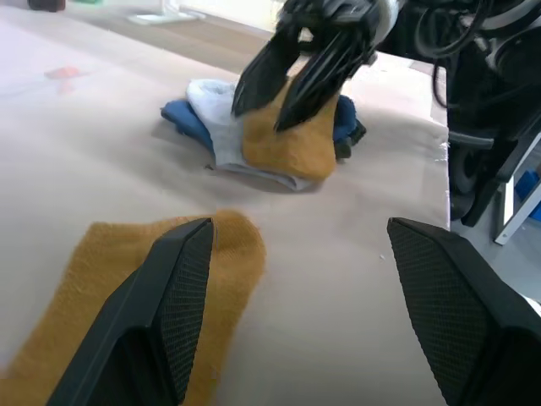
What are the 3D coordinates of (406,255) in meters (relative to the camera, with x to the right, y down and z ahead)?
(0.039, 0.015, 0.095)

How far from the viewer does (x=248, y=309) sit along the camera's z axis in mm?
153

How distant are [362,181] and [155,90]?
0.753 ft

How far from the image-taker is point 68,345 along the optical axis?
126 mm

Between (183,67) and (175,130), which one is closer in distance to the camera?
(175,130)

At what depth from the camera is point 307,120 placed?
0.205 metres

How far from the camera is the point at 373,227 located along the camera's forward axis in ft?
0.714

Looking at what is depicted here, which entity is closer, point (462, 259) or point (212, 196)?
point (462, 259)

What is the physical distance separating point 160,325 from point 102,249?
11.6 cm

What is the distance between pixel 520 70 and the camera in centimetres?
28.7

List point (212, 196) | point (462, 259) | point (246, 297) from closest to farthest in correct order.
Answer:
1. point (462, 259)
2. point (246, 297)
3. point (212, 196)

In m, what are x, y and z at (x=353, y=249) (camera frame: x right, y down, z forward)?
(0.049, 0.027, 0.198)

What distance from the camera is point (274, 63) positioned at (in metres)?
0.228

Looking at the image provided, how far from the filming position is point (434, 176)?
28.4cm

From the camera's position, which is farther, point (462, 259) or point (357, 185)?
point (357, 185)

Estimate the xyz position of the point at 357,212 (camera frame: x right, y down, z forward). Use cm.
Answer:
(5.9, 0.6, 22.8)

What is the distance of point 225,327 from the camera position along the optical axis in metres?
0.143

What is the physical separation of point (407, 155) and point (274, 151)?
151 mm

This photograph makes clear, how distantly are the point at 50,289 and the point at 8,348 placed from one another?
0.027 metres

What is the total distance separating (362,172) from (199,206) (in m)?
0.137

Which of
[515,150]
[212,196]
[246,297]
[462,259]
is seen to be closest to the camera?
[462,259]

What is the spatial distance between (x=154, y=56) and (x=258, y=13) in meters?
0.279

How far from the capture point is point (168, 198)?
21.1 cm
